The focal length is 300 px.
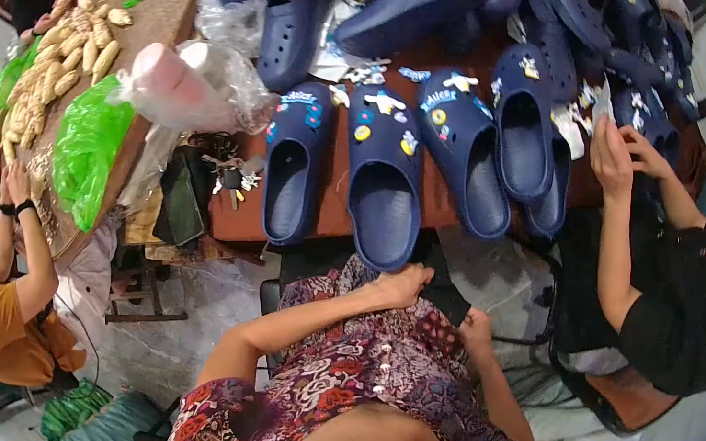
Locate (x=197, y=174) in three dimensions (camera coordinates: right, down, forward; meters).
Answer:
(-0.294, -0.083, 0.499)

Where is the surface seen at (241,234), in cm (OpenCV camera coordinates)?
(-19.6, 2.7, 49.9)

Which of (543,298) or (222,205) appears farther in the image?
(543,298)

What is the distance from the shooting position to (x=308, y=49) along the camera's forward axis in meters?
0.48

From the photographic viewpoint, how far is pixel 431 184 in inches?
19.46

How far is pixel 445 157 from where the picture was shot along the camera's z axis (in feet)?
1.52

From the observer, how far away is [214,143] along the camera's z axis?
0.51 m

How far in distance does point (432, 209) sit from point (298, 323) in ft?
0.95

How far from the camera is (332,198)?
0.50 metres

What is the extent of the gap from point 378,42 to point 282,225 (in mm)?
371

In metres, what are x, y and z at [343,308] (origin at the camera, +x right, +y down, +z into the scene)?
(-0.013, 0.135, 0.438)

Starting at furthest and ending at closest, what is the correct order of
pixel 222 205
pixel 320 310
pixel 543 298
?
pixel 543 298 > pixel 222 205 > pixel 320 310

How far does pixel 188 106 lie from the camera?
1.283 feet

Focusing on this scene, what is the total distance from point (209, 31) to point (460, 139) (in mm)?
495

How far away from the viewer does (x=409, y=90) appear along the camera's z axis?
1.675 ft

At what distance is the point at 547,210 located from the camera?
17.91 inches

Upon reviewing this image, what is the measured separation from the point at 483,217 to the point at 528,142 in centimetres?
14.3

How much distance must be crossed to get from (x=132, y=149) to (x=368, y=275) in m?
0.53

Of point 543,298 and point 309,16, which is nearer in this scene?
point 309,16

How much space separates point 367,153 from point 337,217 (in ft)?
0.43

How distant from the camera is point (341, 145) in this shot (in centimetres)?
51.0

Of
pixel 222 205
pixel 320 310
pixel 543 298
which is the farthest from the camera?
pixel 543 298

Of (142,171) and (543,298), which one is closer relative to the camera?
(142,171)
